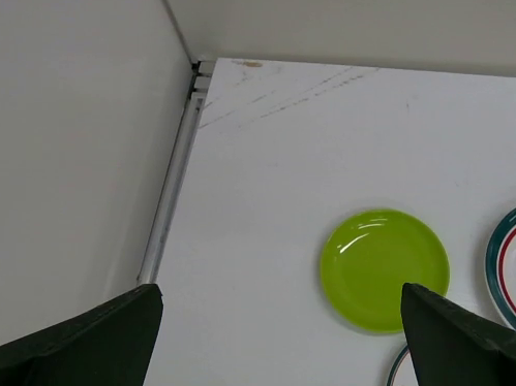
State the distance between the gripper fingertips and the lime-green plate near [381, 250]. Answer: The lime-green plate near [381, 250] is 36.3cm away.
